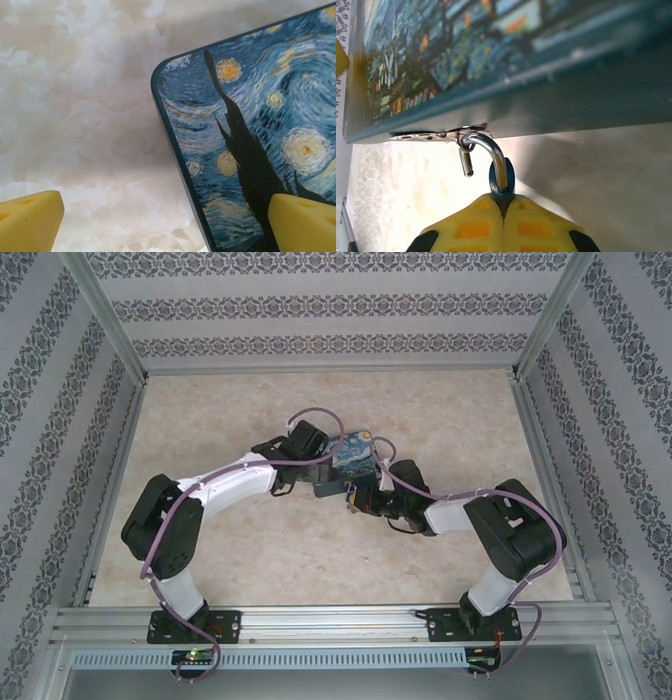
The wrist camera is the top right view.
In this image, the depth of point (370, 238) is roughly 36 centimetres.
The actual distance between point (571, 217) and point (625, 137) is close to 4 centimetres.
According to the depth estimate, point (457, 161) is 17 centimetres from the camera.
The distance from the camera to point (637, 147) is 8 centimetres.
